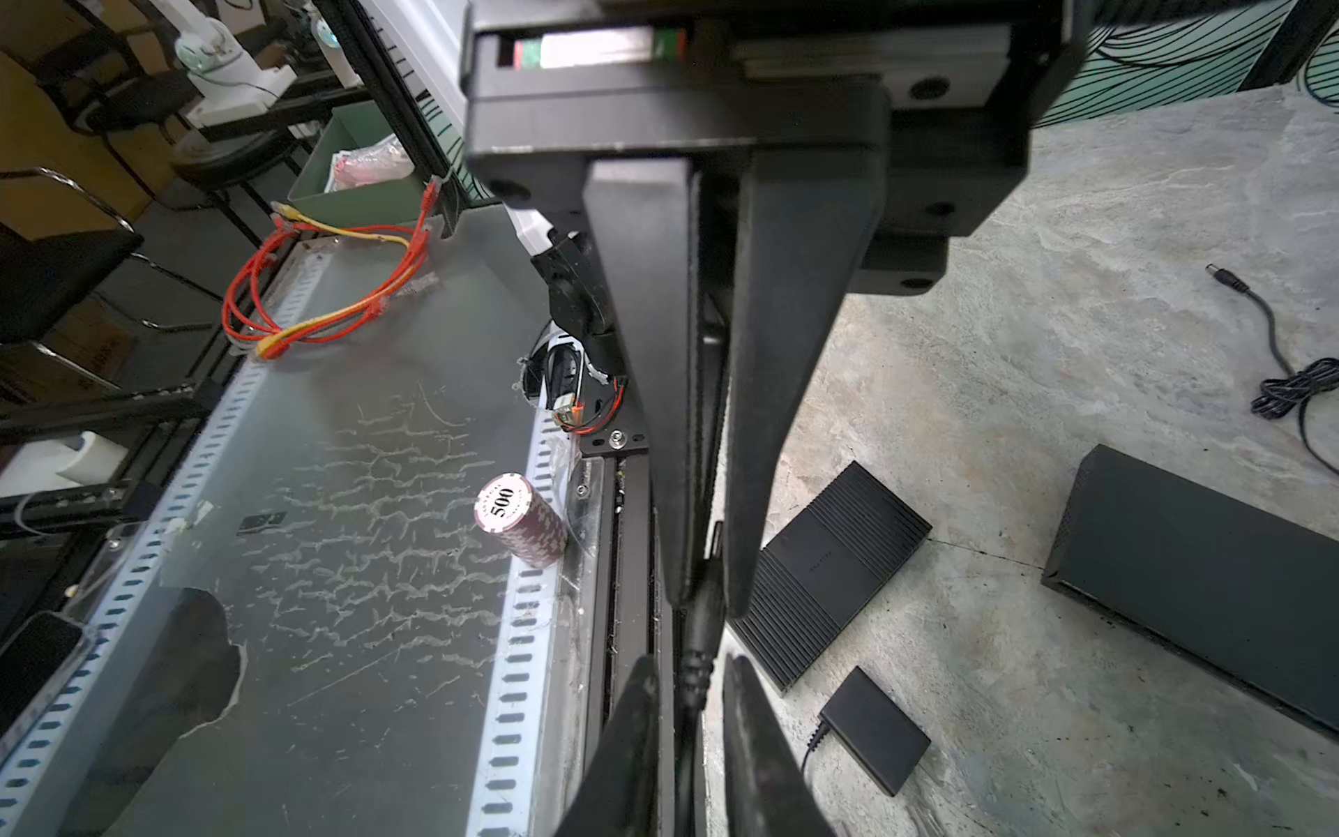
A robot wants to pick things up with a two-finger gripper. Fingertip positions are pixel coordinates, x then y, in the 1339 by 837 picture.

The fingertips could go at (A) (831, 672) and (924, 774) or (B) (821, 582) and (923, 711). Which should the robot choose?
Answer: A

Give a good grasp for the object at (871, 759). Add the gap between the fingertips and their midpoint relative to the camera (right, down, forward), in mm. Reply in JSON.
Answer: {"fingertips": [[815, 662], [932, 810]], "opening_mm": 85, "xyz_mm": [104, 174, 274]}

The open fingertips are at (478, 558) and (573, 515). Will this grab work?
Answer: Yes

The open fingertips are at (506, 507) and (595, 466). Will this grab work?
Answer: No

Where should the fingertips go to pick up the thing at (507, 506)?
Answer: [[492, 557], [554, 486]]

